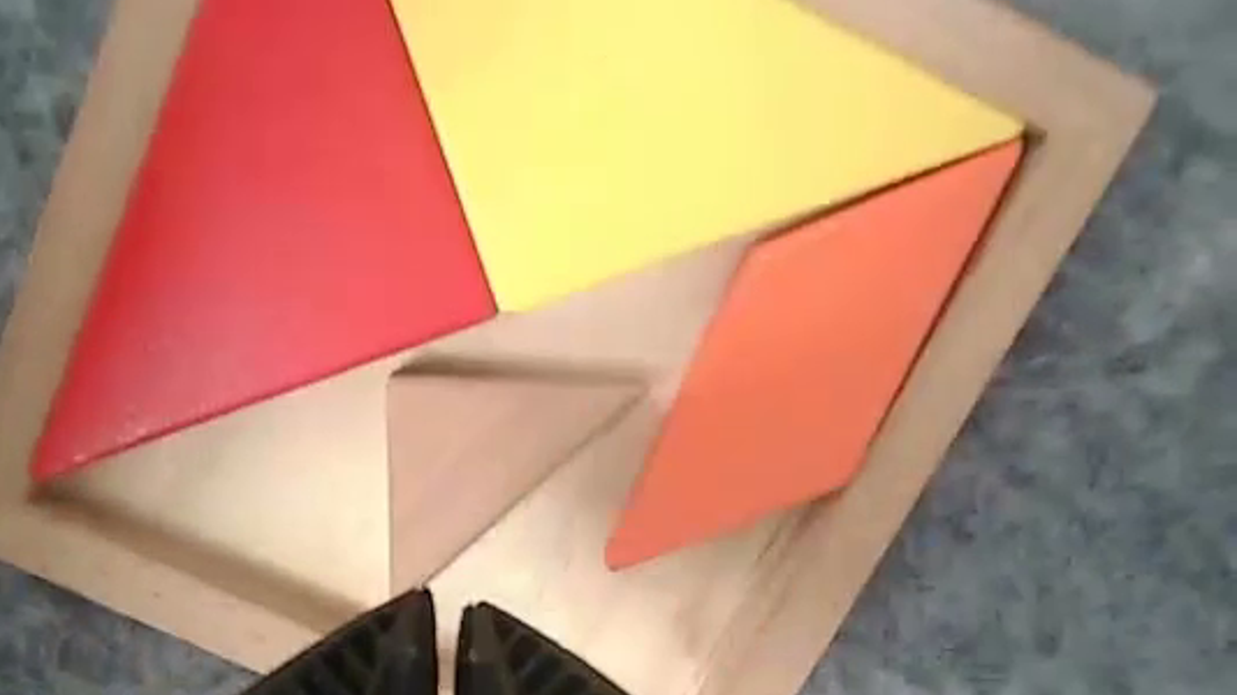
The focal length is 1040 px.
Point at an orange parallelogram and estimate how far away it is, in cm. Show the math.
Location: (809, 360)
Opposite edges: (718, 306), (893, 400)
Apparent size = sqrt((893 - 718)**2 + (400 - 306)**2) = 199 px
Physical size ~ 2.7 cm
Depth = focal length * physical size / apparent size = 1040 * 2.7 / 199 = 14.1 cm
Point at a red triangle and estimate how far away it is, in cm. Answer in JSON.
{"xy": [276, 211], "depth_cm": 13.3}
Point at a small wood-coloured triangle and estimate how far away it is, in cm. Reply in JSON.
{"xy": [485, 429], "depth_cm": 14.4}
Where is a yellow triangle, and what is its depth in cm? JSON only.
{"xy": [659, 96], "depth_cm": 12.8}
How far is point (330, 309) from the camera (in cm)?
13.6
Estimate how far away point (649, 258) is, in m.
0.133
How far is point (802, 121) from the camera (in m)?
0.129
